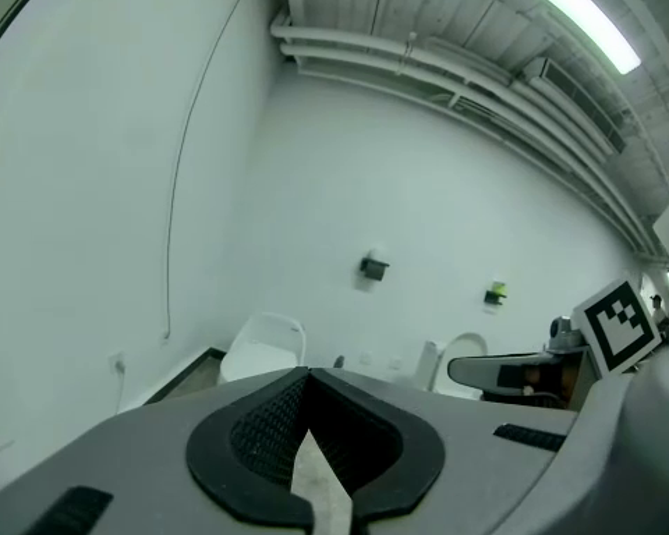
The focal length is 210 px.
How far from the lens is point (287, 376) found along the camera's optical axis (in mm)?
95

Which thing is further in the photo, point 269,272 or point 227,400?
point 269,272

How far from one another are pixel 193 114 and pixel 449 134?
1.92m

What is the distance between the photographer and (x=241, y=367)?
91.0 centimetres

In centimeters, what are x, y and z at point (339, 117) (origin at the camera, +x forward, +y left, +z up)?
(148.4, -6.9, 119.4)

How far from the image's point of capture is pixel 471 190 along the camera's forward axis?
162.5cm

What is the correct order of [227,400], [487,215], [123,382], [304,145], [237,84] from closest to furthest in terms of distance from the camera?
[227,400] < [123,382] < [237,84] < [304,145] < [487,215]

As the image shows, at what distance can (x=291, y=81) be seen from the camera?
1.42 m

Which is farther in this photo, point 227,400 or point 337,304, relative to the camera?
point 337,304

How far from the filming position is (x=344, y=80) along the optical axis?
138.9 centimetres

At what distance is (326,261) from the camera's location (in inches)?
61.09

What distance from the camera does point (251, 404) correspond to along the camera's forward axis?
66 millimetres

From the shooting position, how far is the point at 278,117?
1439mm

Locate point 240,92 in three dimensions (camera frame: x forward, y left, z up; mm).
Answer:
(993, 545, 1093)

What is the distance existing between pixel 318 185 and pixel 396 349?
141.7 centimetres

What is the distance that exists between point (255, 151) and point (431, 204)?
1438 mm

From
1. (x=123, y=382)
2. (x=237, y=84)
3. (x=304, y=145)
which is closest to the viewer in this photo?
(x=123, y=382)

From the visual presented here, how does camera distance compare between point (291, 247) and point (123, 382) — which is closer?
point (123, 382)

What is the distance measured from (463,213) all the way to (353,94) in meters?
1.34

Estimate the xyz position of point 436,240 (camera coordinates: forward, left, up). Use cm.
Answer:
(161.9, -81.4, 21.2)

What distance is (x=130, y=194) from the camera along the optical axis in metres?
0.51

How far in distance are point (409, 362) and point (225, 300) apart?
1.59 metres

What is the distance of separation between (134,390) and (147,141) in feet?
3.67
